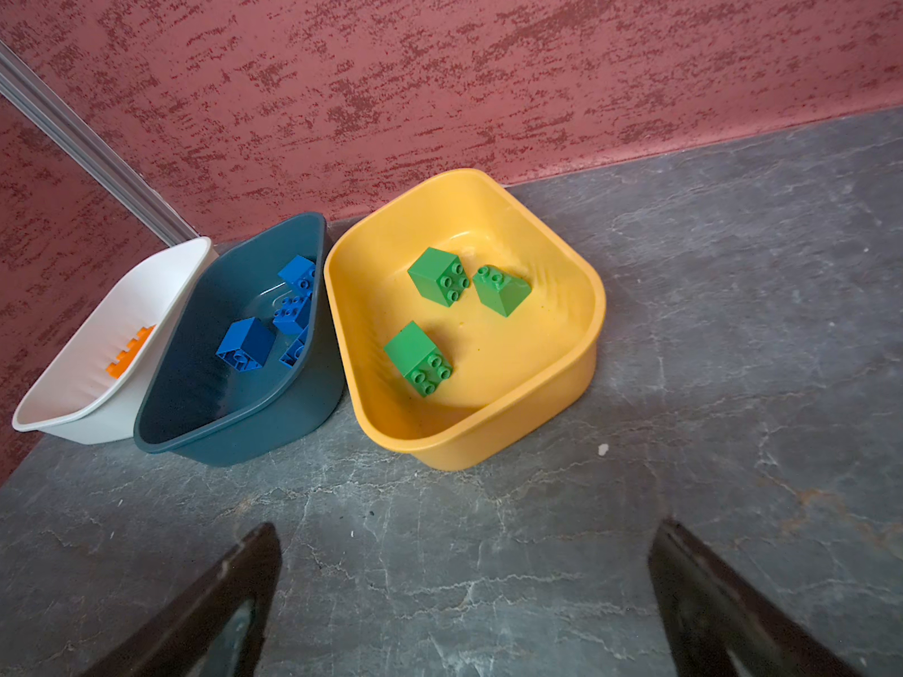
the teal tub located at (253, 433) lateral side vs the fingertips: left
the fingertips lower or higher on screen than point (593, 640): higher
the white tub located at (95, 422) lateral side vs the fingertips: left
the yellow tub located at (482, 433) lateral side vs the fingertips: right
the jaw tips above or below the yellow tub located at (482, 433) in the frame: below
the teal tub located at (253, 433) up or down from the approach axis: down
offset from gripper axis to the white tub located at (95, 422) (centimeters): left 34, down 15
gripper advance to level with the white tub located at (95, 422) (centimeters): 23
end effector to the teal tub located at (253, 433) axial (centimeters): 16
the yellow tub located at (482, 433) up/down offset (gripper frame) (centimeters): down 6
